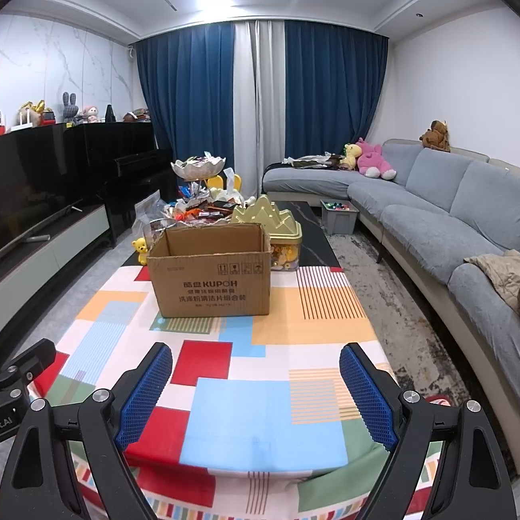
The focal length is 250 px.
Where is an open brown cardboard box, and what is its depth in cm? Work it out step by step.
Pixel: (213, 276)
Edges: (148, 272), (270, 268)
Size in the image = √((270 - 148)² + (272 - 268)²) = 122 px
Physical size ≈ 23.0 cm
Distance from the camera = focal length × physical size / size in the image = 250 × 23.0 / 122 = 47.1 cm
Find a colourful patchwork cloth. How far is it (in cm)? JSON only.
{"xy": [325, 304], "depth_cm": 54.1}
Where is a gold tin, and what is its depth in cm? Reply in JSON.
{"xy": [281, 236], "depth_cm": 61.3}
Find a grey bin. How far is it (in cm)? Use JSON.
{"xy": [339, 216], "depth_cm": 180.5}
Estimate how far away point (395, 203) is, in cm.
129.8
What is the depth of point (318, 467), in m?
0.242
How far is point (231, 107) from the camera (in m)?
2.257
